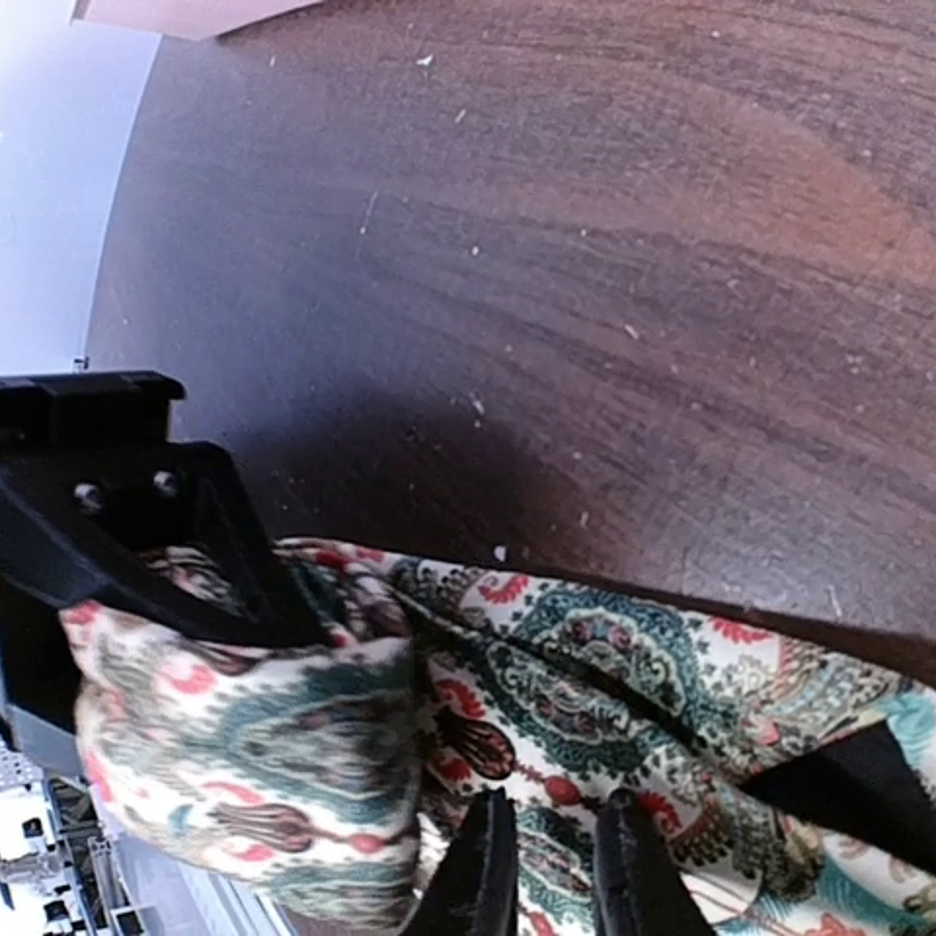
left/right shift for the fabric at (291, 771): 39 millimeters left.
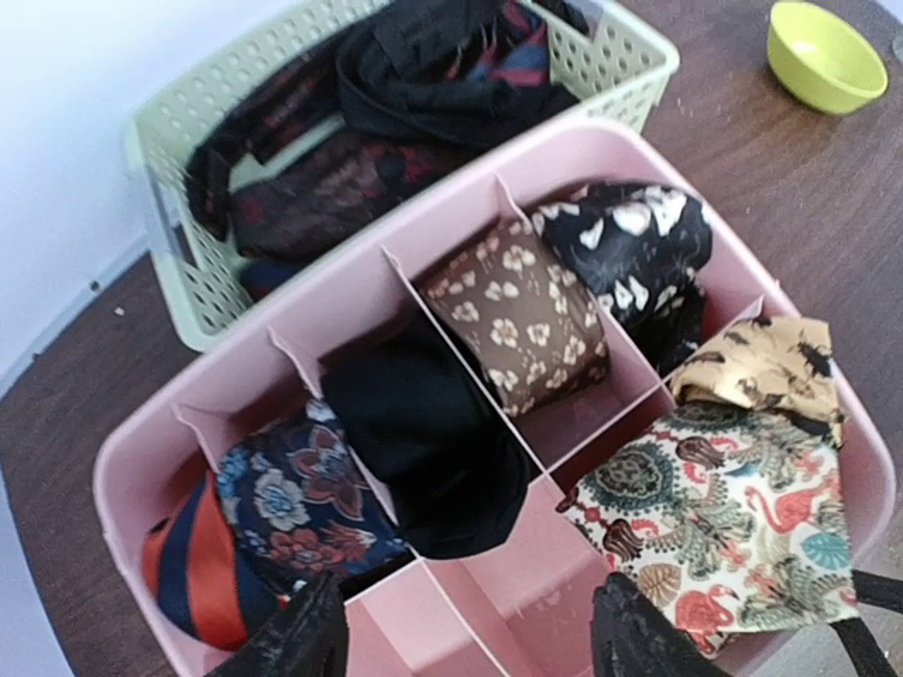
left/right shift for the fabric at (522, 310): 21 millimeters right.
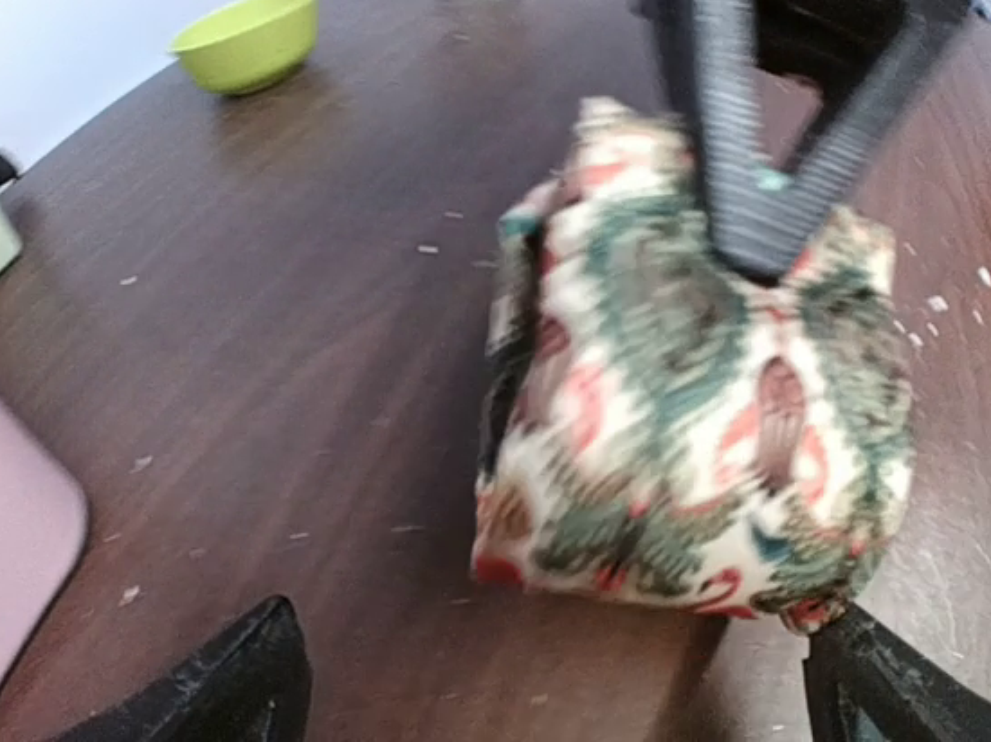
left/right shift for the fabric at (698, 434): 17 millimeters right.
